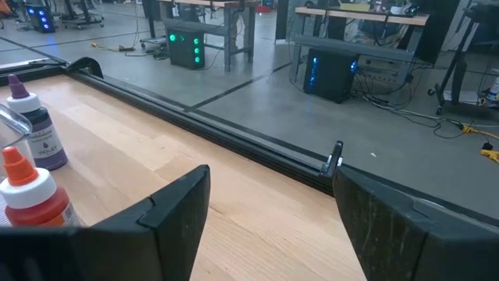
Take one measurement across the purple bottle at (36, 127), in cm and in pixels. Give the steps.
True span ≈ 11.9 cm
Opposite edges: (12, 74), (55, 168)
Span in the image = √((55 − 12)² + (168 − 74)²) = 103 px
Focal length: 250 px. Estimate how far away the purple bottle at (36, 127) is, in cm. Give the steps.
Distance from the camera = focal length × true span / span in the image = 250 × 11.9 / 103 = 28.9 cm
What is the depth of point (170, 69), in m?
3.36
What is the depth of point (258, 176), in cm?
31.8
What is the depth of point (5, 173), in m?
0.31
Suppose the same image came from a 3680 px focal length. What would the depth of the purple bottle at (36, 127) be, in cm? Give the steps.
Distance from the camera = focal length × true span / span in the image = 3680 × 11.9 / 103 = 425.2 cm
